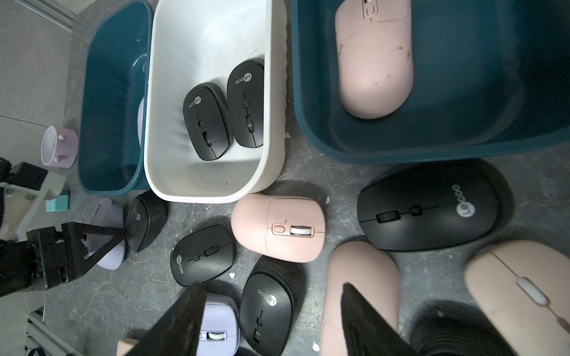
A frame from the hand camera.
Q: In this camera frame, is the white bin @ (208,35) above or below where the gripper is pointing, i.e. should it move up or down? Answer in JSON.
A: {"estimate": "up"}
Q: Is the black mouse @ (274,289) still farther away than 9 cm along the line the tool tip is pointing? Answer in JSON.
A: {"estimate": false}
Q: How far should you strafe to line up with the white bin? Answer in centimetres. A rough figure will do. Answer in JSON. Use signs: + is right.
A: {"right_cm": -9}
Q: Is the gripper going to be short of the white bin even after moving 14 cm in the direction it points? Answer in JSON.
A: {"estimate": true}
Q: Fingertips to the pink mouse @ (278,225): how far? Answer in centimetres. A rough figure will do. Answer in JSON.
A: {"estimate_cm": 9}
